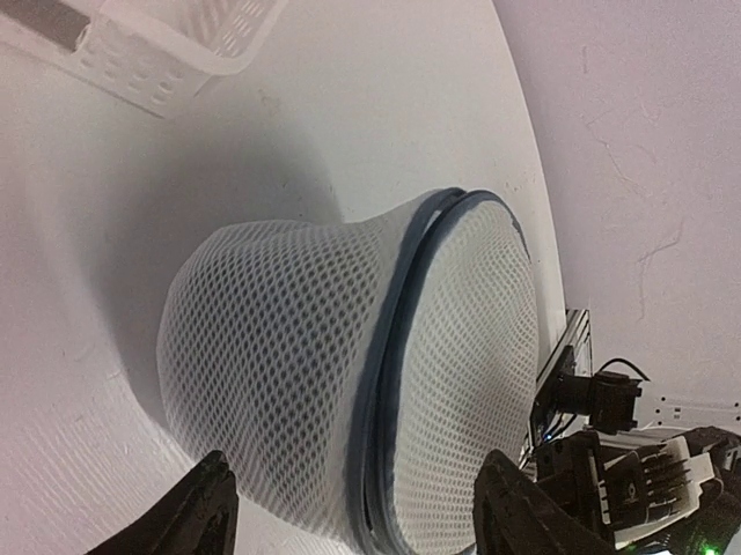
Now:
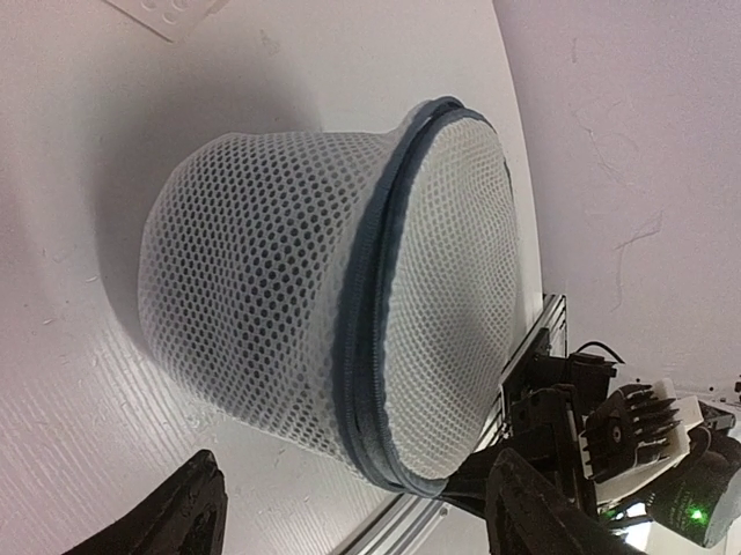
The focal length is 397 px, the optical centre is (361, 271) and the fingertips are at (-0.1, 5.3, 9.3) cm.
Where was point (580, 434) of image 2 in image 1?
[600, 482]
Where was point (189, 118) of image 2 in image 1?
[191, 197]
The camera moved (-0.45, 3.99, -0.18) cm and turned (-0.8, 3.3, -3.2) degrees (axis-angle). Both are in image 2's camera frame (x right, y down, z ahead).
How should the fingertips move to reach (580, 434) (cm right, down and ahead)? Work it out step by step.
Same point in image 1: (600, 482)
Lens distortion: too large to triangulate
Depth by eye: about 17.8 cm
Right of the camera: about 11.8 cm
Down from the camera: about 8.8 cm
From the fingertips = (right, down, depth) - fingertips = (11.8, 8.8, 17.8) - (-0.1, 5.3, 9.3) = (11.9, 3.5, 8.5) cm
Is that point where the fingertips would close? no
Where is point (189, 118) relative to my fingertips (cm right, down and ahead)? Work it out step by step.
Same point in image 1: (191, 197)
Lens distortion: too large to triangulate
Depth by eye: about 20.5 cm
Right of the camera: about -10.0 cm
Down from the camera: about -9.0 cm
From the fingertips = (right, down, depth) - fingertips = (-10.0, -9.0, 20.5) - (-0.1, 5.3, 9.3) = (-9.9, -14.3, 11.2) cm
Is that point where the fingertips would close? no
